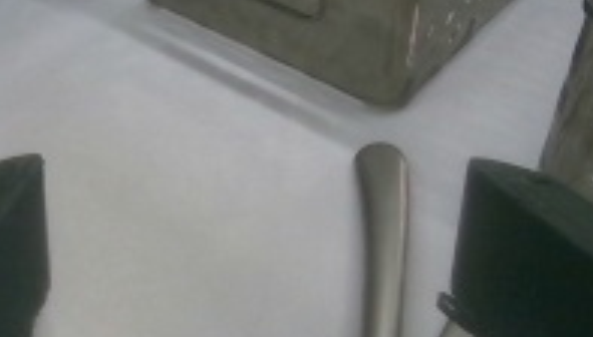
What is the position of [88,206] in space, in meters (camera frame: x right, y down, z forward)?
(-0.078, 0.014, 0.239)

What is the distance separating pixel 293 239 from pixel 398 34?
82mm

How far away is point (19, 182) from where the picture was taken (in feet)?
0.27

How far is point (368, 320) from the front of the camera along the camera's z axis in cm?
20.5

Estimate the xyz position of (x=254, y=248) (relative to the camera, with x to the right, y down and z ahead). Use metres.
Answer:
(-0.015, 0.027, 0.225)

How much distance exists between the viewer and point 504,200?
94 mm

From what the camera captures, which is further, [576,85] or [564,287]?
[576,85]

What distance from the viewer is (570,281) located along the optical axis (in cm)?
8.3

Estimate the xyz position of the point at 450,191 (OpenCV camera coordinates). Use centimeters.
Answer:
(5.3, 0.8, 24.2)

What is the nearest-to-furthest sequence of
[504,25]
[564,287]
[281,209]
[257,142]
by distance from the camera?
[564,287], [281,209], [257,142], [504,25]

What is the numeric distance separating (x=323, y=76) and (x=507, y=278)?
0.624ft

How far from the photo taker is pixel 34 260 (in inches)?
3.46

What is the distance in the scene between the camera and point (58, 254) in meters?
0.22

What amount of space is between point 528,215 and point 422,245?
13.9 centimetres

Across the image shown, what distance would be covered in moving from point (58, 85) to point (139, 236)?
99 mm

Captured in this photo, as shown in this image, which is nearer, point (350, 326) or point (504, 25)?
point (350, 326)

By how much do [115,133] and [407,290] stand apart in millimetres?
131

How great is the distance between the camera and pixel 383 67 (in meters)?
0.25

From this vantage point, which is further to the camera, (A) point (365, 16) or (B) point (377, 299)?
(A) point (365, 16)

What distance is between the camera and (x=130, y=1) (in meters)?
0.33

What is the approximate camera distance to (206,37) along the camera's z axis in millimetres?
306

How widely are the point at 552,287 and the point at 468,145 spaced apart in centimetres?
17.5

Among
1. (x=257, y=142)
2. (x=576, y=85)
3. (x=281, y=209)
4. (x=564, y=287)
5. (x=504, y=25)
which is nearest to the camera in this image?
(x=564, y=287)
